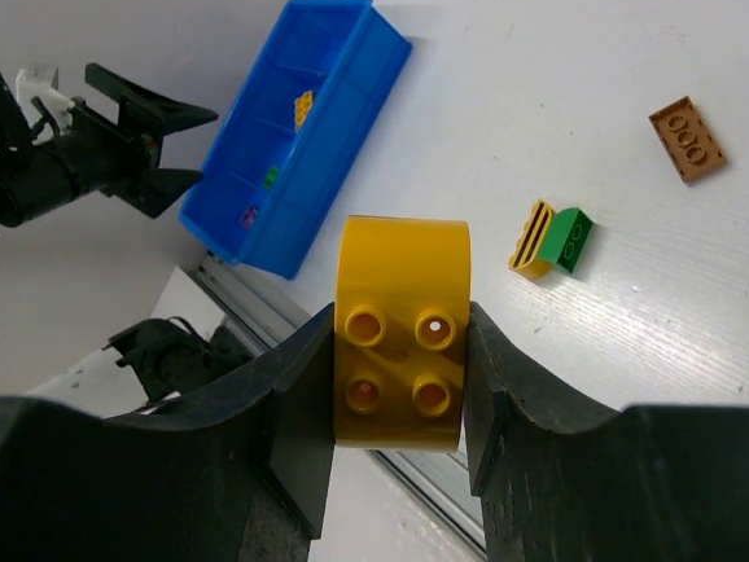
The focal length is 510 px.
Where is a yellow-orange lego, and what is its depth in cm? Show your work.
Position in the image: (403, 289)
Opposite edges: (395, 447), (406, 219)
Apparent size = √((406 - 395)² + (447 - 219)²) = 228 px
Real size ≈ 5.8 cm
Distance from the camera = focal length · real size / apparent size = 510 · 5.8 / 228 = 13.0 cm
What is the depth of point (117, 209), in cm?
73.3
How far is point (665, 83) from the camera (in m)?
0.413
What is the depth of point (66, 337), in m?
0.743
